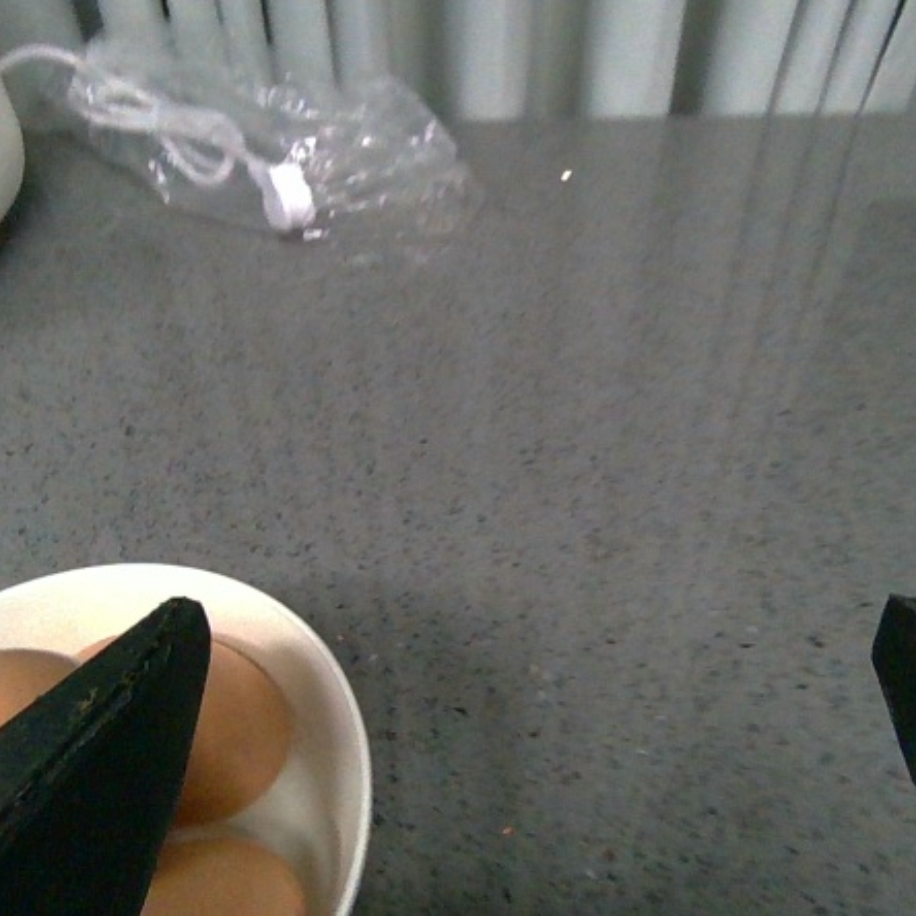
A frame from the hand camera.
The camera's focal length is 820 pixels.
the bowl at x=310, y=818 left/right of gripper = left
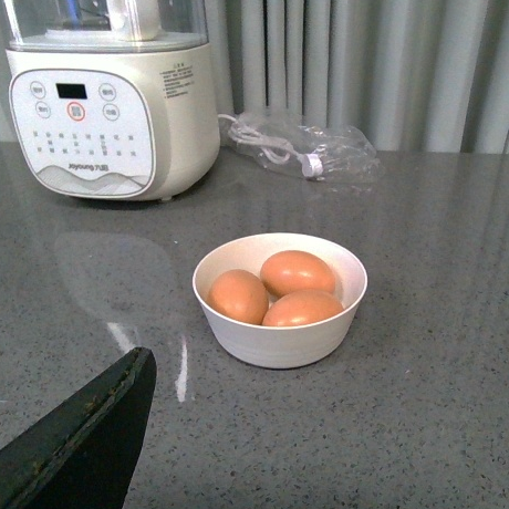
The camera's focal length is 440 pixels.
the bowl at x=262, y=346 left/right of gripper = left
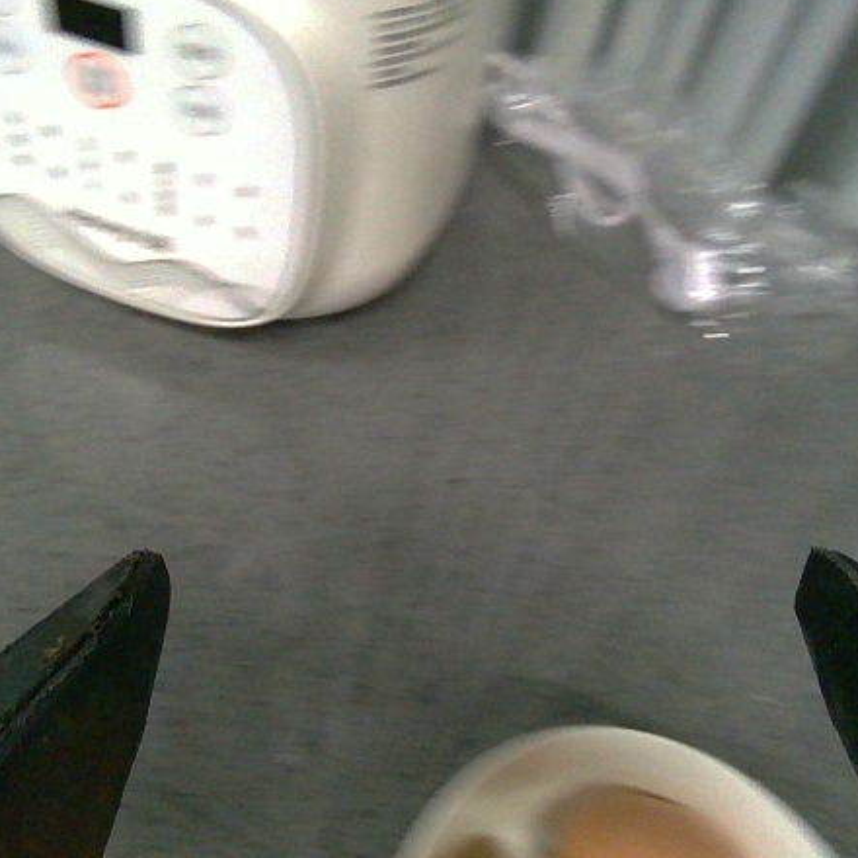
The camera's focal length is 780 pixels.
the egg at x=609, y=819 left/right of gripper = right
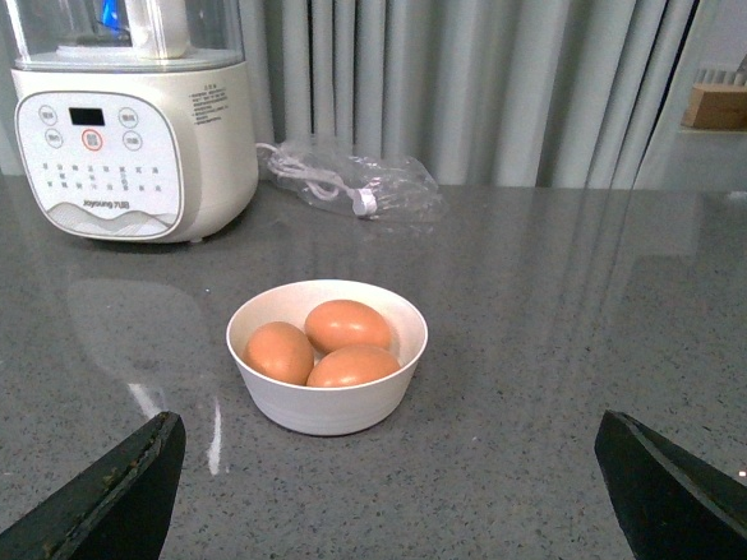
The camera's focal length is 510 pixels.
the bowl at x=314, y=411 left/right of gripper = left
